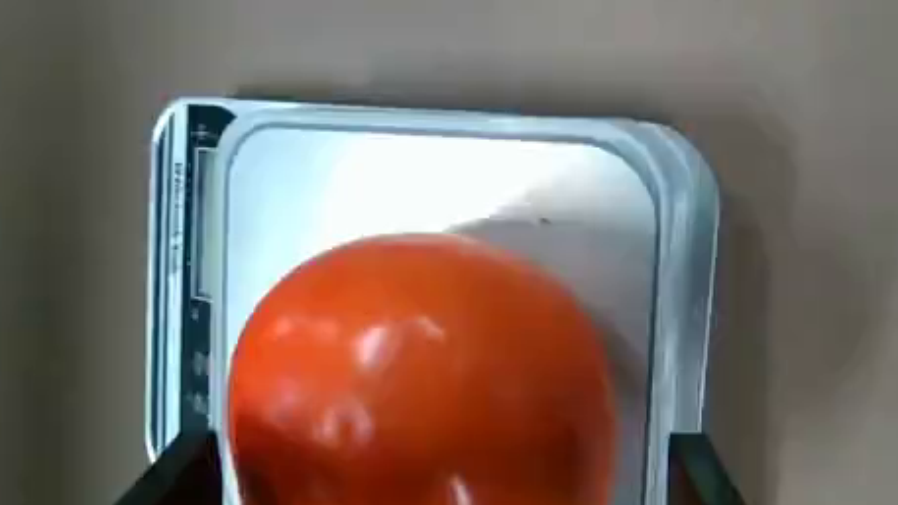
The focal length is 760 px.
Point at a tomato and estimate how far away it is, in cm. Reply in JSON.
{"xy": [421, 415], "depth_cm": 13.6}
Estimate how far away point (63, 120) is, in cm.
33.3
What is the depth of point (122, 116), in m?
0.32
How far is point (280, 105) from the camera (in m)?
0.24
